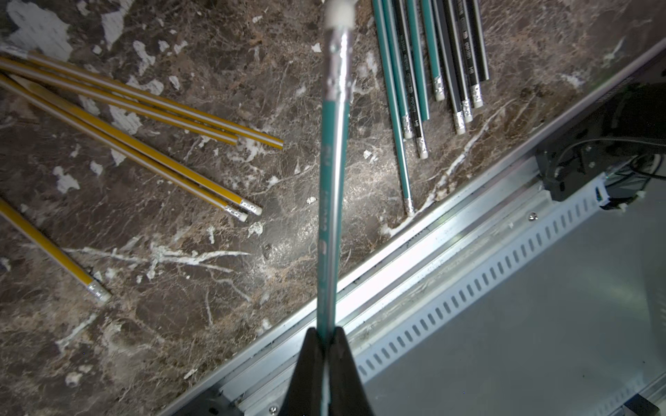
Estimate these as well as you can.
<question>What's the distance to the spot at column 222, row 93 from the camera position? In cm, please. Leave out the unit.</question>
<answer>18.1</answer>
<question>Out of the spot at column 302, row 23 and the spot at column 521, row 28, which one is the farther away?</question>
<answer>spot at column 521, row 28</answer>
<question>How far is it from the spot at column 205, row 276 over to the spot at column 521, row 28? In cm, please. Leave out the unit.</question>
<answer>35.7</answer>
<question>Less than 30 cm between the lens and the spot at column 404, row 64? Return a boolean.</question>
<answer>true</answer>
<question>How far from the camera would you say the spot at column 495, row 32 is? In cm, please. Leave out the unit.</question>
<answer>20.9</answer>
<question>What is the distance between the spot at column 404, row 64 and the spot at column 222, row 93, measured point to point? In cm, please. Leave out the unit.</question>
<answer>15.3</answer>
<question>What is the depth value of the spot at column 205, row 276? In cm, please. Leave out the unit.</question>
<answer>21.4</answer>
